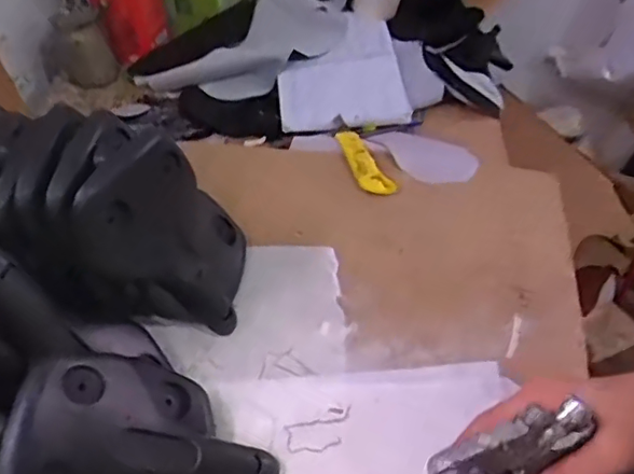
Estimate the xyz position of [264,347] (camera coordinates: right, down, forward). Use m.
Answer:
(-0.062, 0.132, 0.732)

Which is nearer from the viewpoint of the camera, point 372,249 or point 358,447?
point 358,447

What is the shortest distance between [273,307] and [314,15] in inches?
27.45

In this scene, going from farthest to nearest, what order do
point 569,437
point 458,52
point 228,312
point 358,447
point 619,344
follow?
point 619,344
point 458,52
point 228,312
point 358,447
point 569,437

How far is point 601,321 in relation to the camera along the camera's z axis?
149.4 centimetres

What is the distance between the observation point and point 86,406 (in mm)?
555

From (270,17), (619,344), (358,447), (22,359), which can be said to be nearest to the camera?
(22,359)

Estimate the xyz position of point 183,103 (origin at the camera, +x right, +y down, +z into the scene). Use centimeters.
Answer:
(-24.8, -24.8, 114.2)

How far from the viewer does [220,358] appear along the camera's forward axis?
28.28 inches

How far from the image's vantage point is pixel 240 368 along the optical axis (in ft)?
2.33

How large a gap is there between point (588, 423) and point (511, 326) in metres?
0.39

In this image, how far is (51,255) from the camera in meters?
0.62

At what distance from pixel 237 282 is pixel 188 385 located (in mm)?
163

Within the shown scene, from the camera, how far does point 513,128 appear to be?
1.10 metres

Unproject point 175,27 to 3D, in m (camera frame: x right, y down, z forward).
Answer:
(-0.298, -0.441, 1.289)

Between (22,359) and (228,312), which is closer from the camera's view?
(22,359)

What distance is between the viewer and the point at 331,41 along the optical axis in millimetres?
1288

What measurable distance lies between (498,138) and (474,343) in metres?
0.45

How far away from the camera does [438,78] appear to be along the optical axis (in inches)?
41.01

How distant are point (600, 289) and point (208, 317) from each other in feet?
3.60

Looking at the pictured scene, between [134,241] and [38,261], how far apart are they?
9.8 centimetres

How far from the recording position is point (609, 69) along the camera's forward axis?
4.958 feet

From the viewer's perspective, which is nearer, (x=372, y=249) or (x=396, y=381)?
(x=396, y=381)
